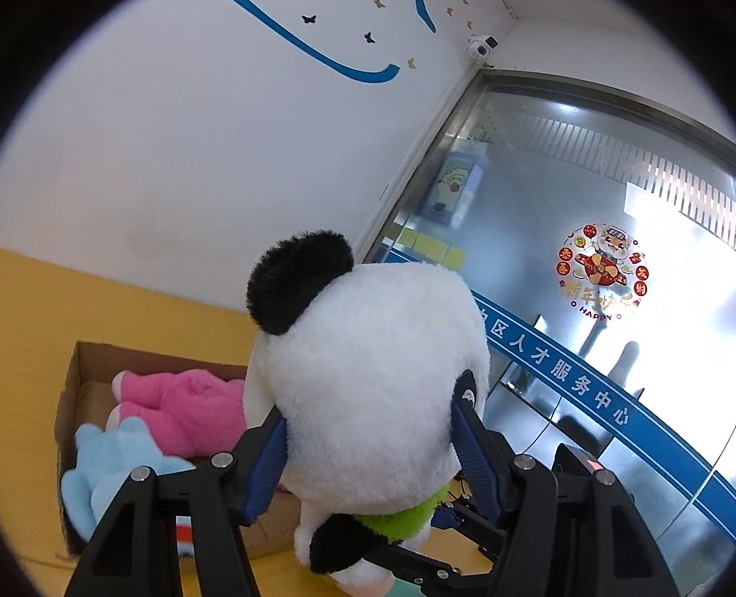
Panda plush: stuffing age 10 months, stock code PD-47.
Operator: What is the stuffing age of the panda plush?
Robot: 10 months
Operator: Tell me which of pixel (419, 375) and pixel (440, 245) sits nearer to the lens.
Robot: The closer one is pixel (419, 375).
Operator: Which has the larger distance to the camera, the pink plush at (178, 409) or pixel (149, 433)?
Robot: The pink plush at (178, 409) is further away.
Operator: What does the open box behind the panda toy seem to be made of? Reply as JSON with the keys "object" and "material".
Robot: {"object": "open box", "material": "cardboard"}
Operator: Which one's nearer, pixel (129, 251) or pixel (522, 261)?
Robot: Pixel (129, 251) is in front.
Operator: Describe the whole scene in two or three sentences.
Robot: A black and white panda plush is between the dark jaws of a gripper, in front of an open box holding a pink plush and a light blue plush on a yellow surface. Behind them are a white wall with blue and butterfly decorations and a glass door or partition with a blue band of white Chinese characters. A round festive sticker is on the glass, and a white camera is mounted near the top of the wall.
